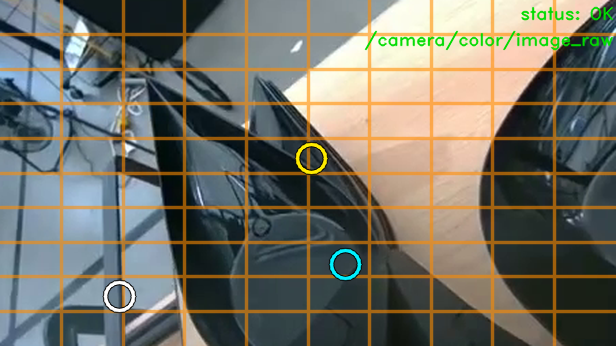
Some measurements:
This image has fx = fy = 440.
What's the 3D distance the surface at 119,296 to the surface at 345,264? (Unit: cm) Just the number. 10.5
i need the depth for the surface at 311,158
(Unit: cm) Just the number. 14.7
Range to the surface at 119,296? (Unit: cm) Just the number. 18.1
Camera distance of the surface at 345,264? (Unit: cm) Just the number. 12.6
